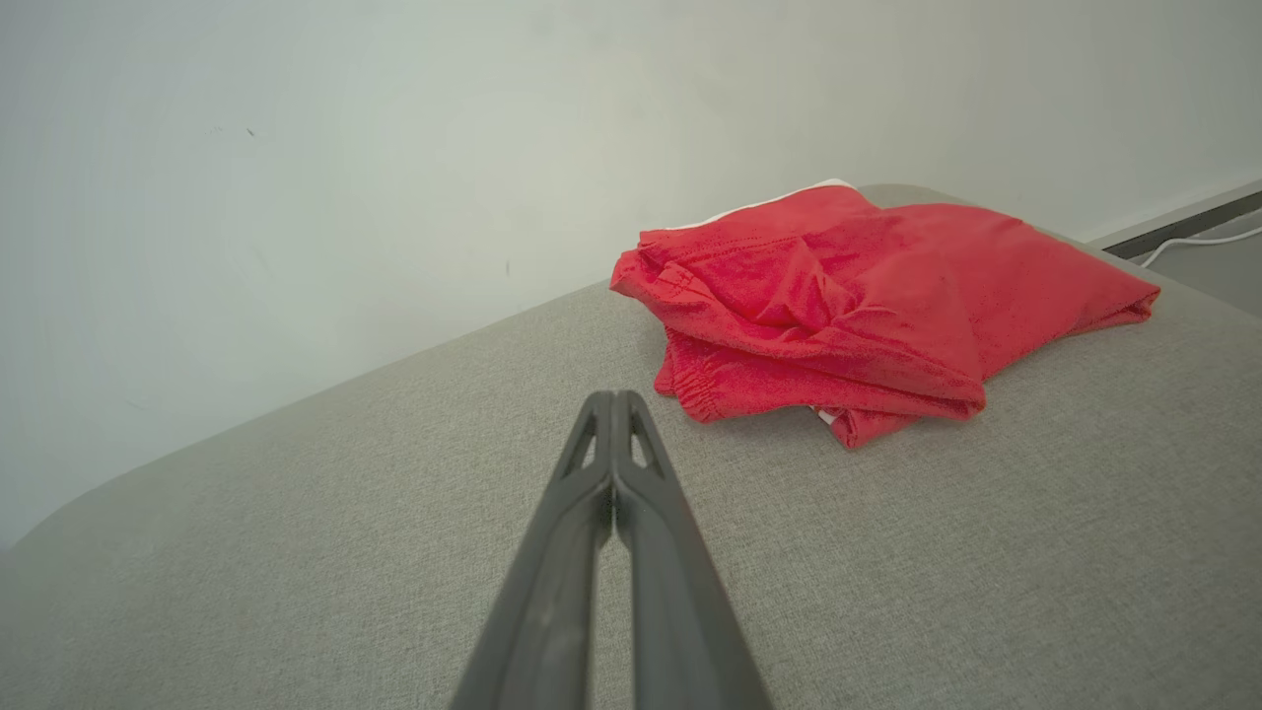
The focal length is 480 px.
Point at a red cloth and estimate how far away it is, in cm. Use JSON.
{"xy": [843, 307], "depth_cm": 20.5}
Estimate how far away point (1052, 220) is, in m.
0.68
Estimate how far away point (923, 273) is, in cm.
22.7
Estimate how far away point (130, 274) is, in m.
0.54
